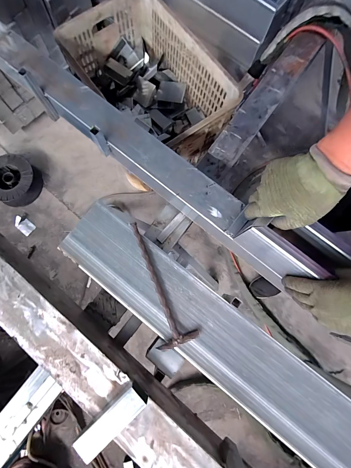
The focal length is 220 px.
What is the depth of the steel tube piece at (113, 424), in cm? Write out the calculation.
Opposite edges: (139, 394), (78, 456)
True size ~ 15.3 cm
Apparent size = sqrt((139 - 78)**2 + (456 - 394)**2) = 87 px
Distance from the camera = focal length * true size / apparent size = 220 * 15.3 / 87 = 38.7 cm
